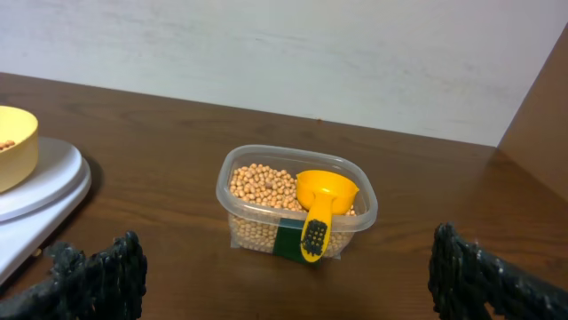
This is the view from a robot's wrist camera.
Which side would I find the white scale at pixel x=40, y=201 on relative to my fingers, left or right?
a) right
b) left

b

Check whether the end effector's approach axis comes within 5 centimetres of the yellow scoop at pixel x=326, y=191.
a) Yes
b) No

b

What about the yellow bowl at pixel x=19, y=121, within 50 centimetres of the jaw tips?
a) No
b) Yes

b

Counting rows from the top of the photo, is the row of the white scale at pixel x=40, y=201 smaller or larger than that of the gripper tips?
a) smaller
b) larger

a

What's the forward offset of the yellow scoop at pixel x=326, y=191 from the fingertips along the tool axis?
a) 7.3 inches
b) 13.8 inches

a

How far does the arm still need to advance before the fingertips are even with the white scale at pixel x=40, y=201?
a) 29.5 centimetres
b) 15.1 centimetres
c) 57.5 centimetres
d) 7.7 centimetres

b

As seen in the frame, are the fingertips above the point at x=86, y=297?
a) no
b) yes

b

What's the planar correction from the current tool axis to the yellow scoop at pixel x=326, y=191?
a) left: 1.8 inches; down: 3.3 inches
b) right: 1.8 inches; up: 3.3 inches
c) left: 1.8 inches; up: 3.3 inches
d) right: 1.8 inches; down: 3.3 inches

d

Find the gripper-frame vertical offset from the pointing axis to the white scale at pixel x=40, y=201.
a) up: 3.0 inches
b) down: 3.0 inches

b

